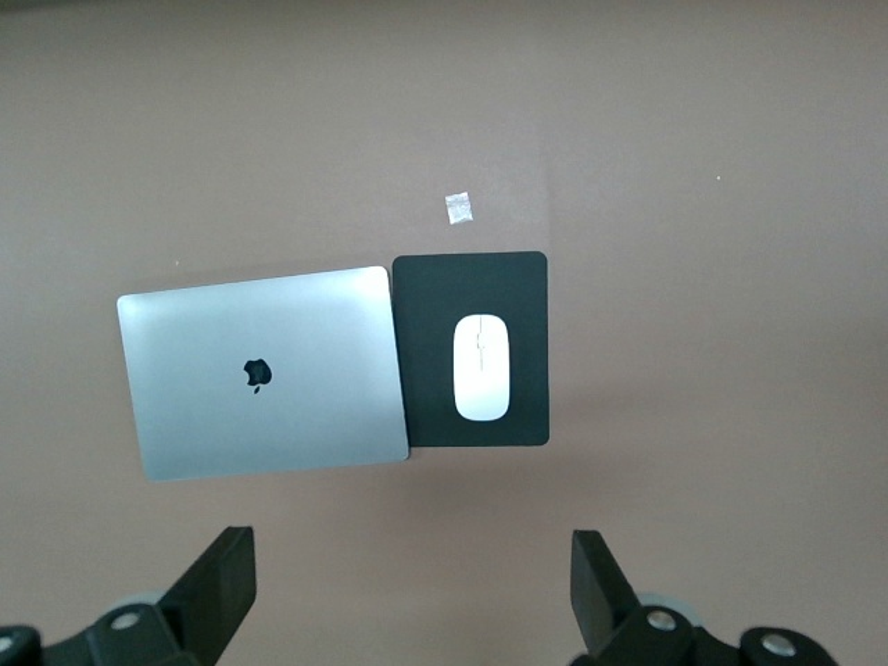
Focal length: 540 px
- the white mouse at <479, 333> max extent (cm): 11.3
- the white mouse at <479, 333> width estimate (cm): 5.7
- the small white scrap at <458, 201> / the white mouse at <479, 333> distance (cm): 13.9
